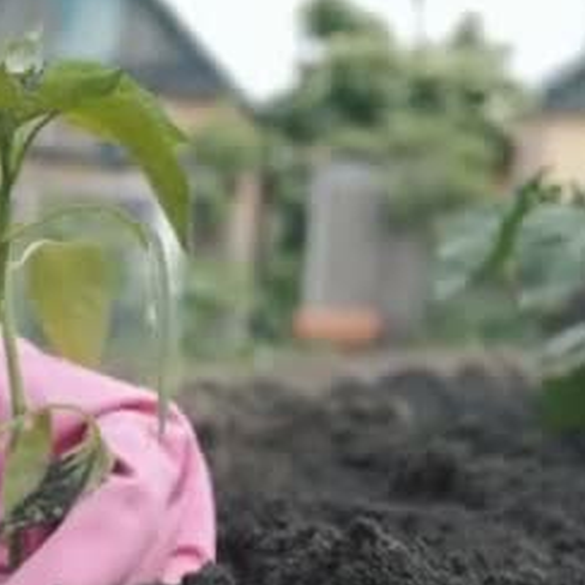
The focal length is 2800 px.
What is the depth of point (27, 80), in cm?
82.7
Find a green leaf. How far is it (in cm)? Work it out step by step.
Position in the image: (142, 145)
Endpoints: (109, 97), (188, 248)
Apparent size = sqrt((188 - 109)^2 + (248 - 97)^2) = 170 px
Physical size: about 5.0 cm
Depth = focal length * physical size / apparent size = 2800 * 5.0 / 170 = 82.4 cm
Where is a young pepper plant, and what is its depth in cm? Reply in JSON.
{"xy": [8, 248], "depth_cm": 84.8}
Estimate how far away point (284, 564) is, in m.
0.889
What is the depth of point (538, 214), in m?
1.196
